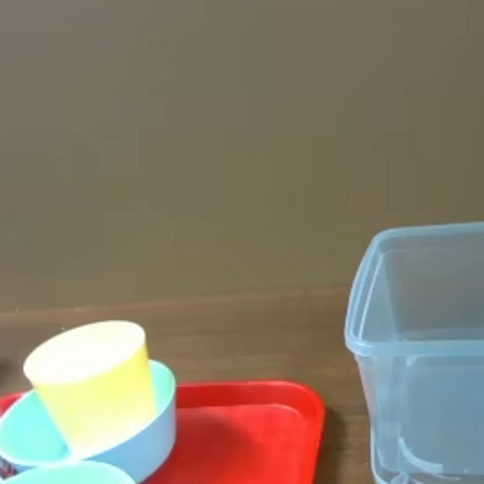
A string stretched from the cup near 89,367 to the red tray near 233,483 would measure 11 centimetres.
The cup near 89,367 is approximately 7 centimetres in width.
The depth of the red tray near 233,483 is 37 centimetres.
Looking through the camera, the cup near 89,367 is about 35 centimetres away.
